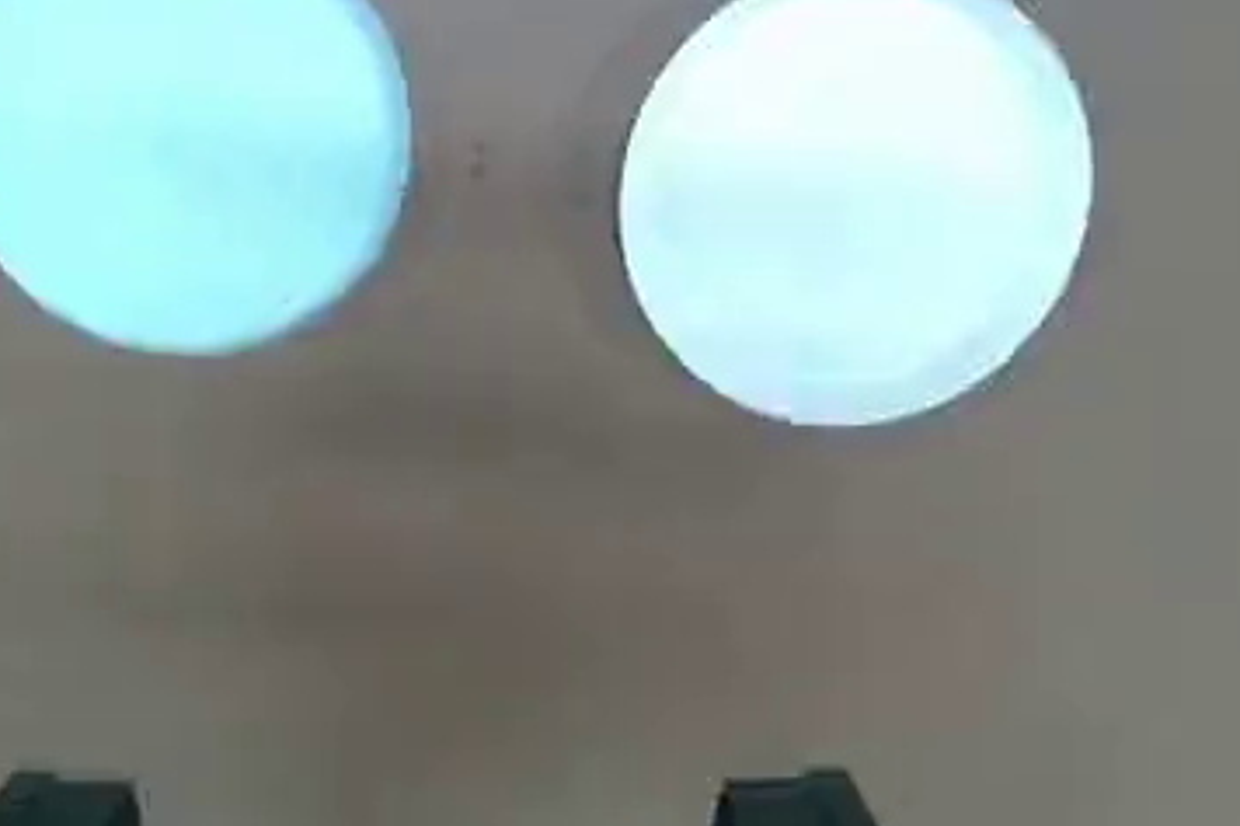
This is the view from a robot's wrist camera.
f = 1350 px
The white plate at <858, 189> has a width of 184mm.
The real-world distance between the white plate at <858, 189> and the blue plate at <172, 127> is approximately 268mm.
